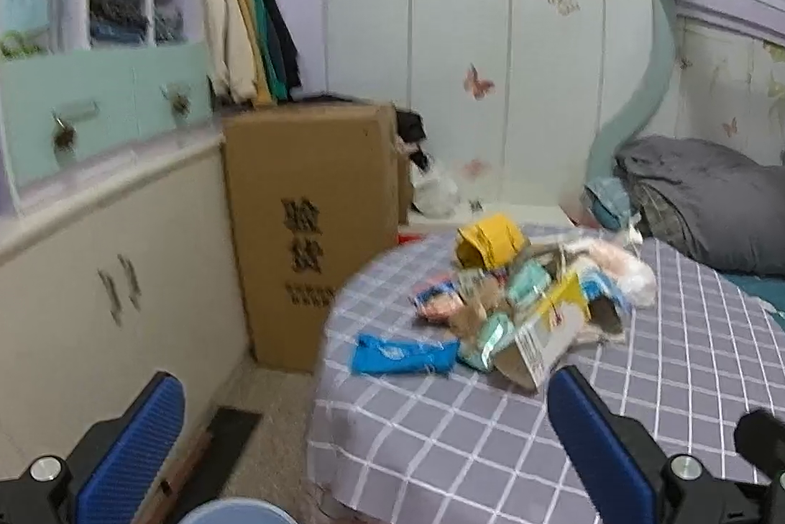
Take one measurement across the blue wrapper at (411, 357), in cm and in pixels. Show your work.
Actual size ≈ 9.8 cm
Edges: (351, 353), (459, 361)
Size in the image = sqrt((459 - 351)^2 + (361 - 353)^2) = 108 px
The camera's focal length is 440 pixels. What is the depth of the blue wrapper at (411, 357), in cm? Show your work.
Distance = focal length * actual size / size in the image = 440 * 9.8 / 108 = 39.9 cm
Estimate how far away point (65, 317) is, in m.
0.654
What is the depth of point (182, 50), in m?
1.063
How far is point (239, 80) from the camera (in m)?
1.262
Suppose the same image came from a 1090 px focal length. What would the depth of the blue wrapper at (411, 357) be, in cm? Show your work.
Distance = focal length * actual size / size in the image = 1090 * 9.8 / 108 = 98.9 cm
